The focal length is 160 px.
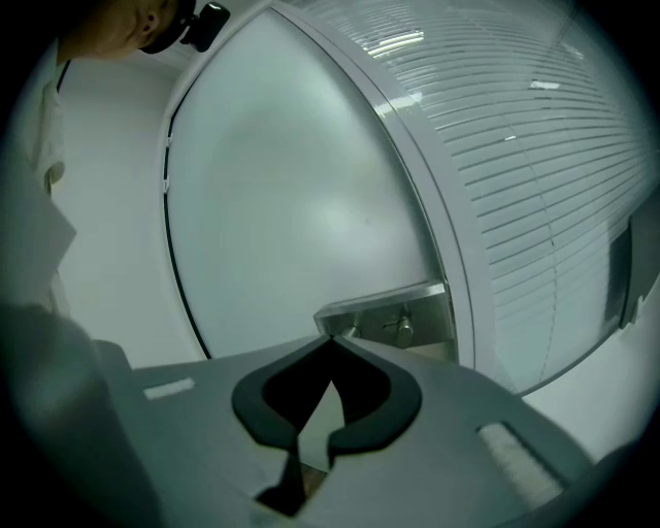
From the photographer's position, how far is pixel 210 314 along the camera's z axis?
393 millimetres

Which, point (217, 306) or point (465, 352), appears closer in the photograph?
point (465, 352)

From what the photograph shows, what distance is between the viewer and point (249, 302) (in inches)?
12.73

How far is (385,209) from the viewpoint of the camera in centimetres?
20.5

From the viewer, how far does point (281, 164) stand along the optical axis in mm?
248

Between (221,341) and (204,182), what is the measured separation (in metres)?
0.478

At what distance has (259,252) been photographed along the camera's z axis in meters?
0.290

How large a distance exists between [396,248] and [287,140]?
26.6cm

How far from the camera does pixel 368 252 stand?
22.2 cm

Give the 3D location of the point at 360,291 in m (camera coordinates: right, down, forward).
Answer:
(0.045, 0.045, 0.235)

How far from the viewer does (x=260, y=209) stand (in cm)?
27.6

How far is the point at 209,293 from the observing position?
37.8cm

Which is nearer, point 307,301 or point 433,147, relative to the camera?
point 433,147

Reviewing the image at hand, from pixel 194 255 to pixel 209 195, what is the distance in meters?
0.190

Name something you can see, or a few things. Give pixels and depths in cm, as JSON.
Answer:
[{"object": "metal lock plate", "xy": [396, 315], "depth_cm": 18.3}]

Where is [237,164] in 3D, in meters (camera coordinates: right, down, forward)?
(-0.209, -0.219, 0.284)

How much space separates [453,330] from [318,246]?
0.772ft

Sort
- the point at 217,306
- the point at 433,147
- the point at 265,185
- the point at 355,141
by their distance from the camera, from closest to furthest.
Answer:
the point at 433,147, the point at 355,141, the point at 265,185, the point at 217,306
